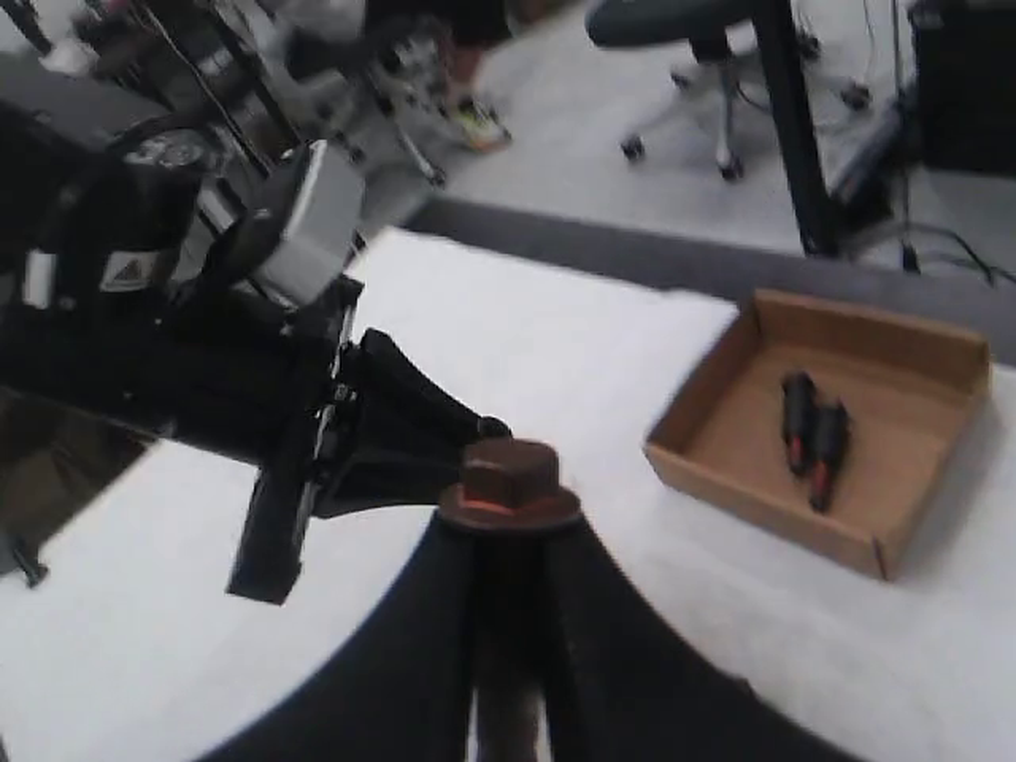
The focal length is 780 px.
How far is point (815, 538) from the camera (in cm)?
44.9
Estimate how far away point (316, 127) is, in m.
3.265
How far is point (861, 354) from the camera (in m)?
0.536
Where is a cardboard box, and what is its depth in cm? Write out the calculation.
Position in the image: (912, 377)
Opposite edges: (706, 357), (943, 465)
Apparent size = sqrt((943 - 706)^2 + (465 - 357)^2) = 260 px
True size ≈ 16.6 cm
Depth = focal length * true size / apparent size = 780 * 16.6 / 260 = 49.8 cm
